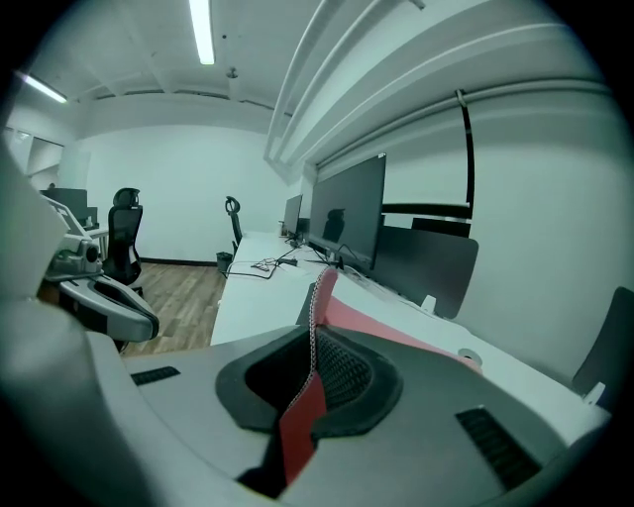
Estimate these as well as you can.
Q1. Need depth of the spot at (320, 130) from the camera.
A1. Around 1.358 metres.

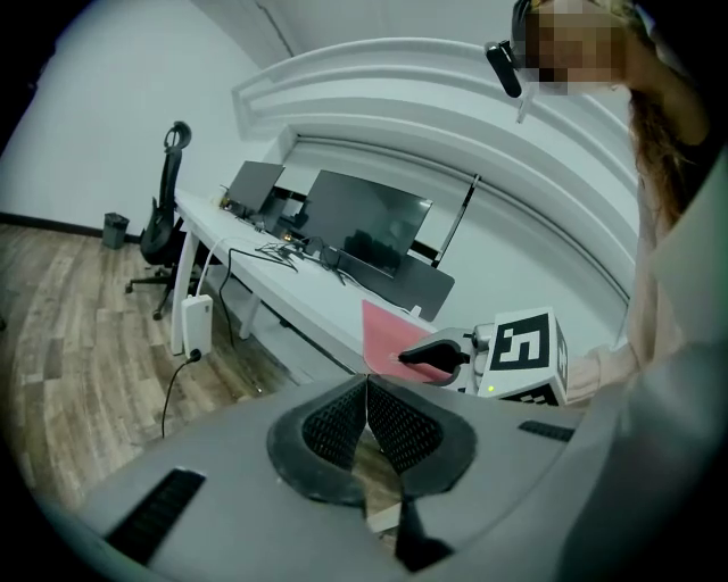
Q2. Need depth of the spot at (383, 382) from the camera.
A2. Around 0.094 metres.

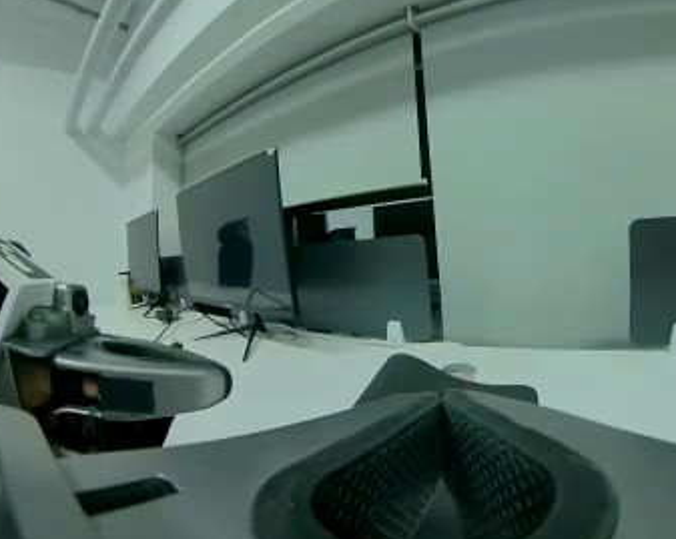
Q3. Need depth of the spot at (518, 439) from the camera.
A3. Around 0.062 metres.

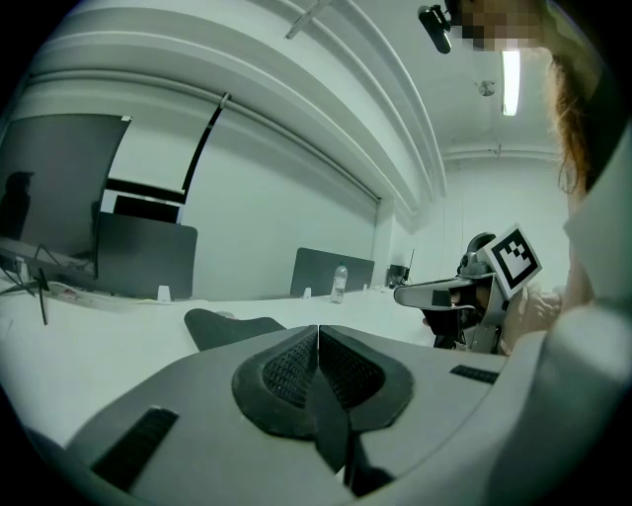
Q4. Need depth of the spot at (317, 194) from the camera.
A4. Around 1.076 metres.

